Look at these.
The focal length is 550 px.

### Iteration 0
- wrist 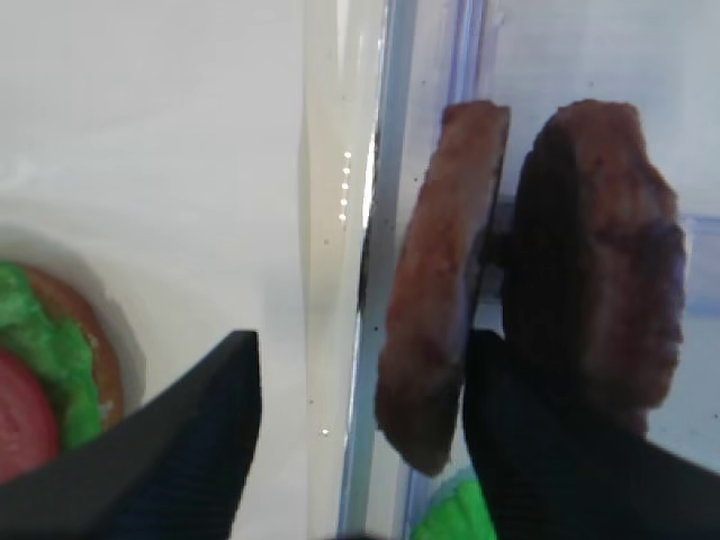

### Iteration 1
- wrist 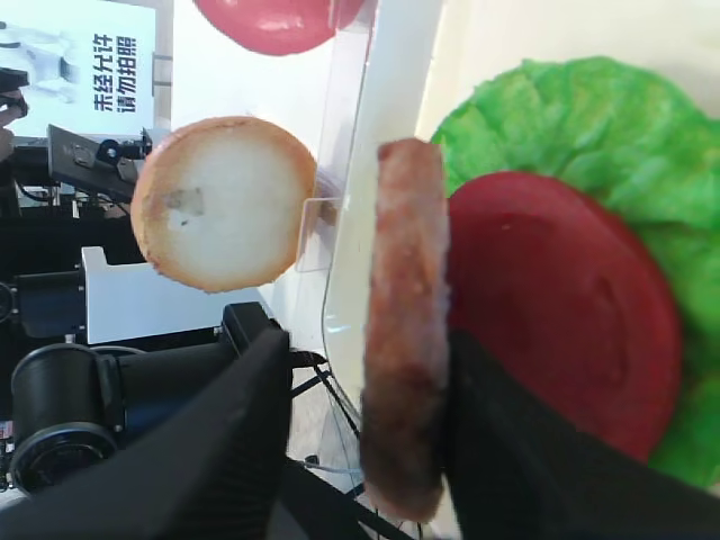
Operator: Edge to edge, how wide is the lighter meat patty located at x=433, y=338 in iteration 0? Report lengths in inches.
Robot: 0.5 in
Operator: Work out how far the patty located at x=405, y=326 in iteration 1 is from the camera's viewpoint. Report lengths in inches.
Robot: 4.1 in
